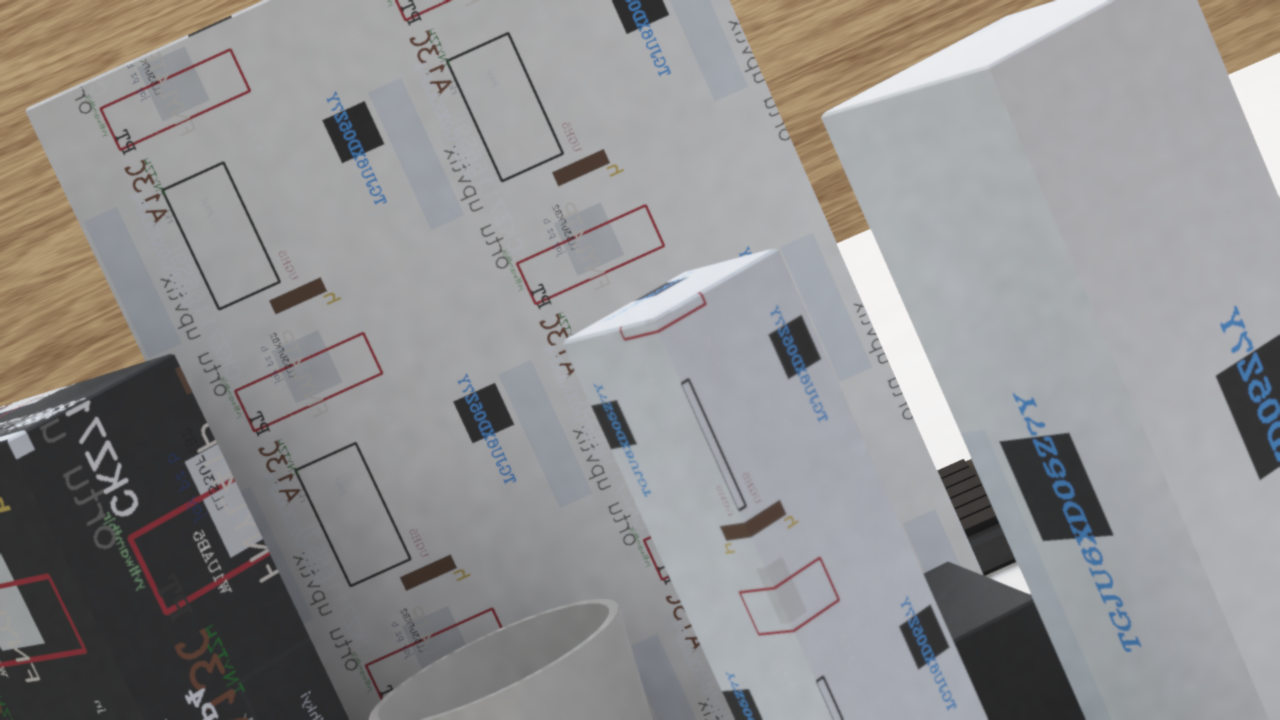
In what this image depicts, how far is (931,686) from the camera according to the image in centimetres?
75.2

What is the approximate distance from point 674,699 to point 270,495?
0.468ft

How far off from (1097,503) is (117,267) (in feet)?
1.076

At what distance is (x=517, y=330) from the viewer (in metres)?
0.963

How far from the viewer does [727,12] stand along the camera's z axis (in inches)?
37.48

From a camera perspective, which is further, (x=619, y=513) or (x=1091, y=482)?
(x=619, y=513)

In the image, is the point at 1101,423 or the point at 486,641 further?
the point at 486,641

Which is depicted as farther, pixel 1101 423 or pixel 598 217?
pixel 598 217

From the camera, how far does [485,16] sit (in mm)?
949

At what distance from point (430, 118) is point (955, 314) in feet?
0.711

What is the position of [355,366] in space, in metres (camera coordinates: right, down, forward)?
(-0.088, 0.002, 0.962)

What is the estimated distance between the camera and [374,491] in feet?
3.176

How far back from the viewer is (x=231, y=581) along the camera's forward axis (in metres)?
0.908

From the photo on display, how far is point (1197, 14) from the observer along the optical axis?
789mm

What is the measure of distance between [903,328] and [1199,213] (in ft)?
2.911

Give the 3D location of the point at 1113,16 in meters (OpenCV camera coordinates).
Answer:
(0.118, -0.086, 0.775)

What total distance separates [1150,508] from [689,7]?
0.253 m

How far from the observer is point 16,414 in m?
0.939

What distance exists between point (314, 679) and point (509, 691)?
7.1 cm

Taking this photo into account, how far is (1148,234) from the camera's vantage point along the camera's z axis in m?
0.773

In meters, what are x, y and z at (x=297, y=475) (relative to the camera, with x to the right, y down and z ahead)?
(-0.107, 0.036, 0.966)
